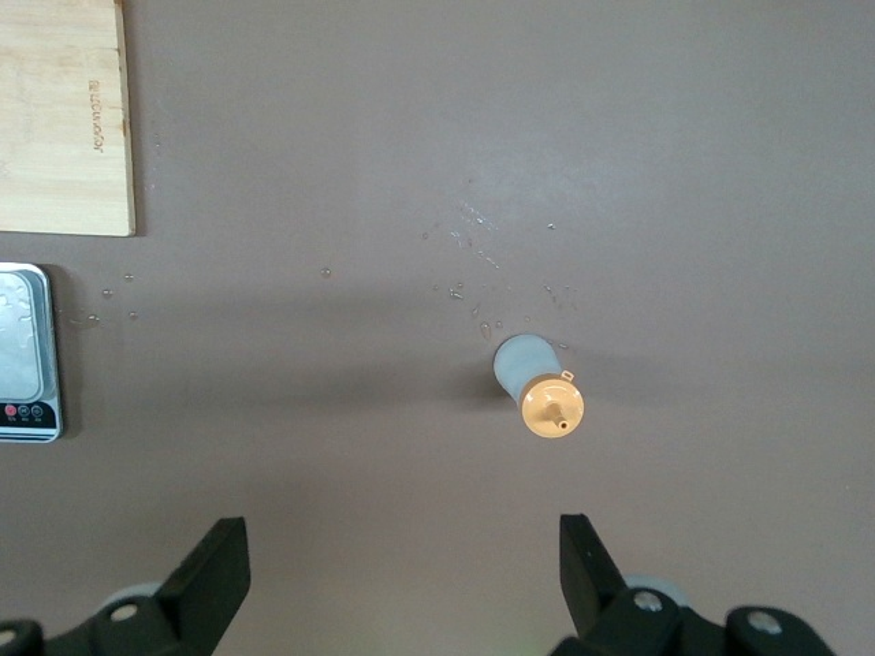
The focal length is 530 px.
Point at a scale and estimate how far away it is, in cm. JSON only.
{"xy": [29, 361], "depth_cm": 57.0}
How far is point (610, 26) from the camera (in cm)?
54.2
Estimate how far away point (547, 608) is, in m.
0.668
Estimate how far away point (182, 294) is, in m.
0.592
